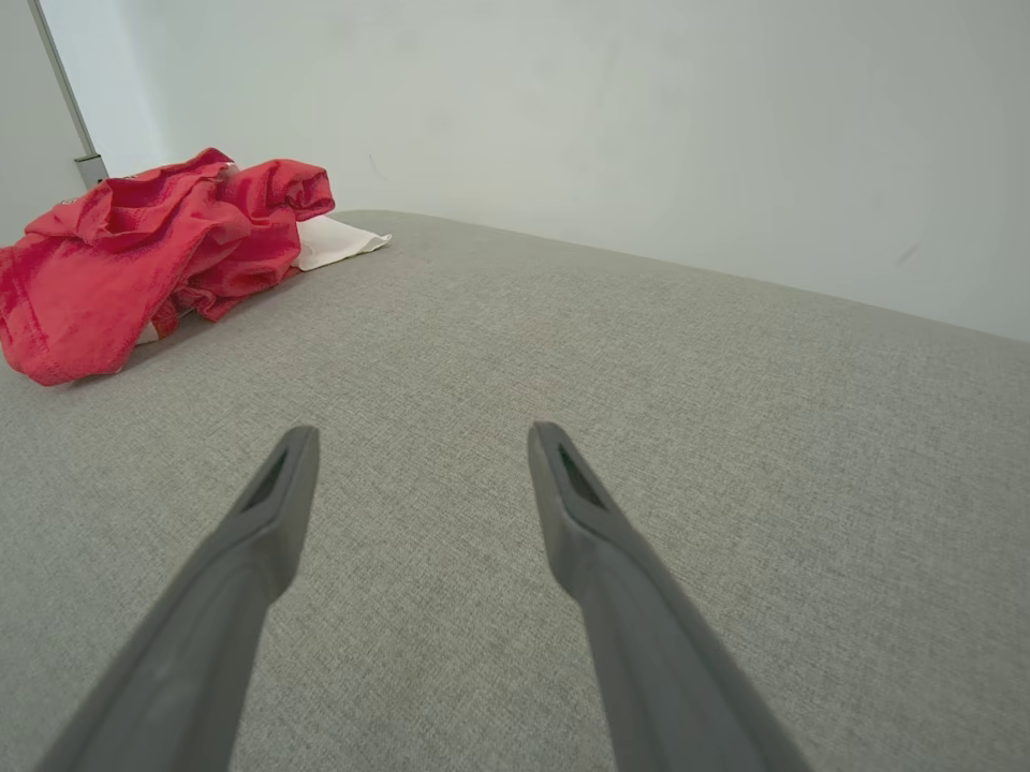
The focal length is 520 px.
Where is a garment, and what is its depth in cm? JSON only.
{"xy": [171, 242], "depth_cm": 31.3}
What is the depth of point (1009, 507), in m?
0.17
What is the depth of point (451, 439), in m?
0.23
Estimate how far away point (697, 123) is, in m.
0.45
